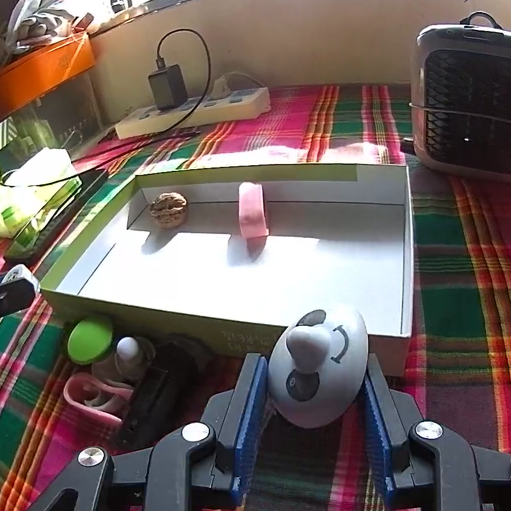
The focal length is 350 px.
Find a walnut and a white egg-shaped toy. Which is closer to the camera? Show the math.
Walnut: pixel (168, 209), depth ≈ 26.8 cm
White egg-shaped toy: pixel (317, 367), depth ≈ 10.3 cm
Comparison: 10.3 < 26.8
Closer to the camera: white egg-shaped toy
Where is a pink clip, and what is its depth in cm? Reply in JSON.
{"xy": [251, 209], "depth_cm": 24.3}
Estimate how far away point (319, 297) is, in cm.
20.9
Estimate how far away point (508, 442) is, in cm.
13.2
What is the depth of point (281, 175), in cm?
26.5
